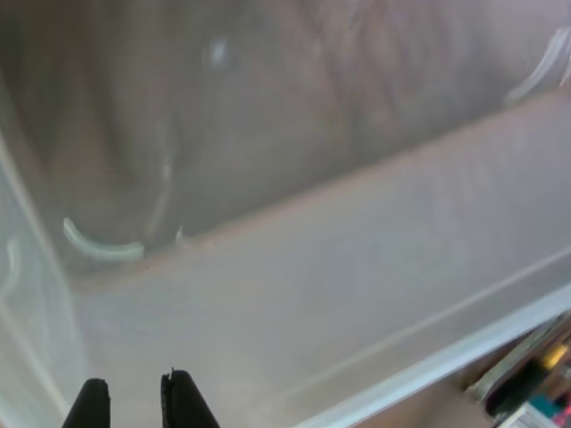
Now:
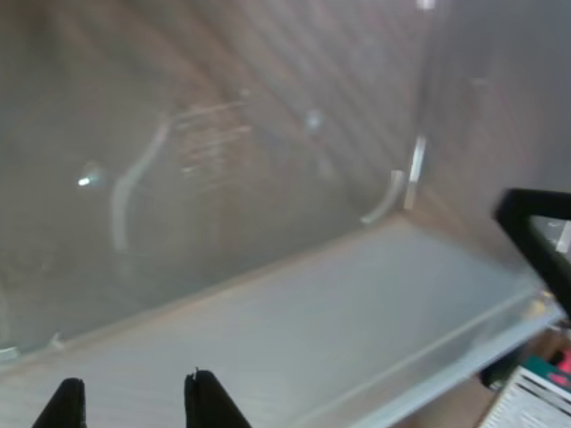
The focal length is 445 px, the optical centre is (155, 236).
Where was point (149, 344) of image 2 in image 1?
[190, 308]
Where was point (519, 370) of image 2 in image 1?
[526, 405]
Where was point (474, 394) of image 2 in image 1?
[476, 421]
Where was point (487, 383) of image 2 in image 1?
[492, 412]
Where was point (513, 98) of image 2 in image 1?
out of view
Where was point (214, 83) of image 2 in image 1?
[320, 49]
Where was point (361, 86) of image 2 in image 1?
[460, 83]
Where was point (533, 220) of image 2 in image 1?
moved
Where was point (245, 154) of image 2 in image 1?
[331, 132]
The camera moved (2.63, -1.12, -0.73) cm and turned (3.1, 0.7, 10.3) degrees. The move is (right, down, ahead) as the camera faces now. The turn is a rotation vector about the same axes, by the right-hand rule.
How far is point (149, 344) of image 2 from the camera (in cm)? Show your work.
In image 1: (190, 308)
Lens distortion: small
Without the rotation = (190, 308) rotated by (-3.1, -0.7, -10.3) degrees = (199, 326)
Shift in x = 199 - 149 = 50 px
Pixels from centre = 199 - 155 = 44 px
Depth = (focal length · move right - pixels from centre · move ahead) / shift = (445 · 2.63 - 44 · (-0.73)) / 50 = (1170.35 - (-32.12)) / 50 = 1202.47 / 50 = 24.0 cm
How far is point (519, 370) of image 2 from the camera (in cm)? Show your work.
In image 1: (526, 405)
Lens distortion: too large to triangulate
Depth ≈ 50.5 cm
